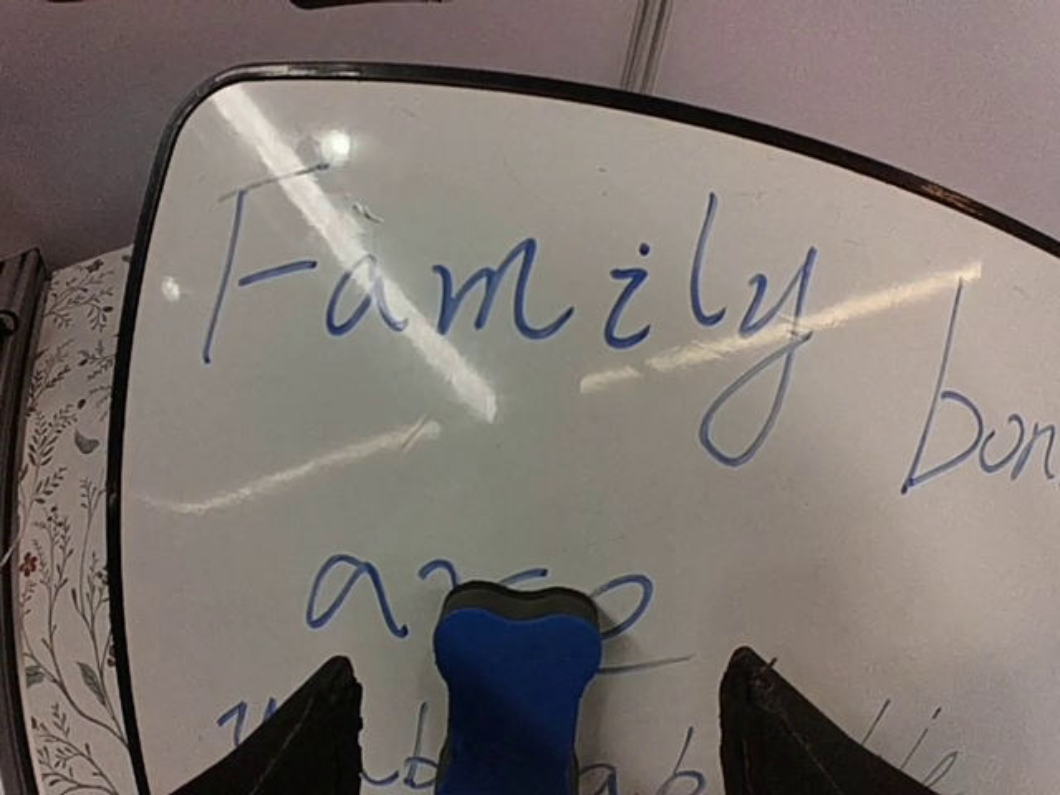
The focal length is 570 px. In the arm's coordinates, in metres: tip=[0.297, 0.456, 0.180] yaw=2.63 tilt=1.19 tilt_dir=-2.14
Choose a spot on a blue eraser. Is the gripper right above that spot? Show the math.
Blue eraser: at (517, 653)
Where the gripper would land: (523, 712)
Offset right in the picture ≈ -0.002 m
Offset up in the picture ≈ 0.012 m
Picture right, in the arm's axes = (cos(yaw), sin(yaw)) = (cos(2.63), sin(2.63)) = (-0.872, 0.490)
Picture up, in the arm's axes = (-sin(yaw), cos(yaw)) = (-0.490, -0.872)
Move = offset right · picture right + offset up · picture up = -0.002 · (-0.872, 0.490) + 0.012 · (-0.490, -0.872) = (-0.004, -0.011) m
Goal = tip + move = (0.297, 0.456) + (-0.004, -0.011) = (0.293, 0.445) m
Distance to move = √((-0.004)² + (-0.011)²) = 0.012 m
Lined up (within 0.02 m)? 0.012 < 0.02, so yes
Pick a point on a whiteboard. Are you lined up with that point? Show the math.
Whiteboard: at (689, 365)
Where the gripper would land: (523, 712)
Offset right in the picture ≈ 0.036 m
Offset up in the picture ≈ 0.070 m
Picture right, in the arm's axes = (cos(yaw), sin(yaw)) = (cos(2.63), sin(2.63)) = (-0.872, 0.490)
Picture up, in the arm's axes = (-sin(yaw), cos(yaw)) = (-0.490, -0.872)
Move = offset right · picture right + offset up · picture up = 0.036 · (-0.872, 0.490) + 0.070 · (-0.490, -0.872) = (-0.066, -0.043) m
Goal = tip + move = (0.297, 0.456) + (-0.066, -0.043) = (0.231, 0.413) m
Distance to move = √((-0.066)² + (-0.043)²) = 0.079 m
Lined up (within 0.02 m)? 0.079 ≥ 0.02, so no
